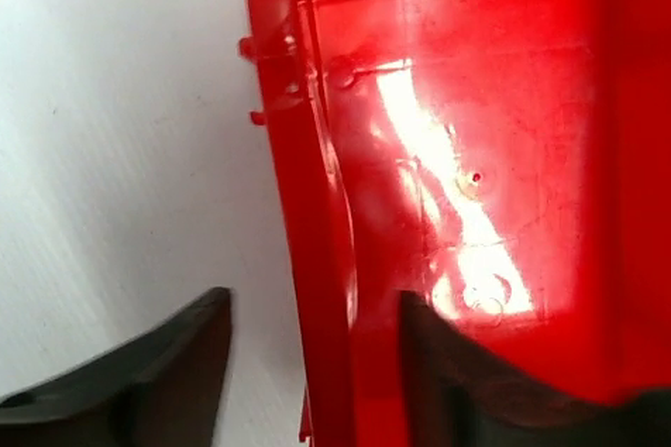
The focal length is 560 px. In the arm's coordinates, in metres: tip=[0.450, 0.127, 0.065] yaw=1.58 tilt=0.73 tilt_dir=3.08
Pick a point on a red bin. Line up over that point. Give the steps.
Red bin: pixel (484, 150)
Spot straight below the gripper: (311, 301)
Offset right in the image ≈ 0.059 m
Offset up in the image ≈ 0.039 m
Image right, in the arm's axes = (cos(yaw), sin(yaw)) = (cos(1.58), sin(1.58)) = (-0.009, 1.000)
Image up, in the arm's axes = (-sin(yaw), cos(yaw)) = (-1.000, -0.009)
Move = offset right × image right + offset up × image up = 0.059 × (-0.009, 1.000) + 0.039 × (-1.000, -0.009) = (-0.040, 0.059) m
New position = tip + move = (0.450, 0.127) + (-0.040, 0.059) = (0.410, 0.186) m
Distance to move = √((-0.040)² + 0.059²) = 0.071 m
Lined up before the move (within 0.02 m)? 0.071 ≥ 0.02, so no
